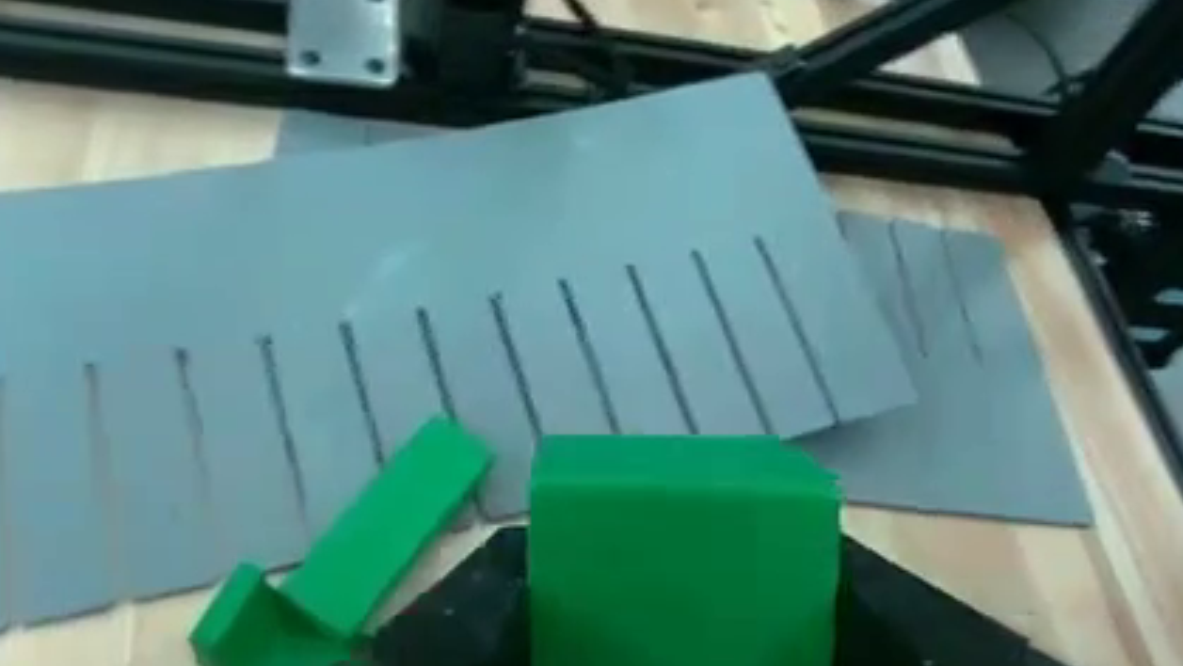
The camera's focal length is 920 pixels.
**Question:** Tell me how far into the scene the long green block seen at (x=385, y=529) sits, measured from the camera. No need to be exact. Don't use digits.
**Answer:** Thirty-two centimetres.

**Question:** What's the grasp width for the long green block seen at (x=385, y=529)? No need to be exact. Don't use digits.
**Answer:** Three centimetres.

**Question:** How much does the long green block seen at (x=385, y=529) measure along its longest side? No need to be exact. Don't use digits.
**Answer:** Nine centimetres.

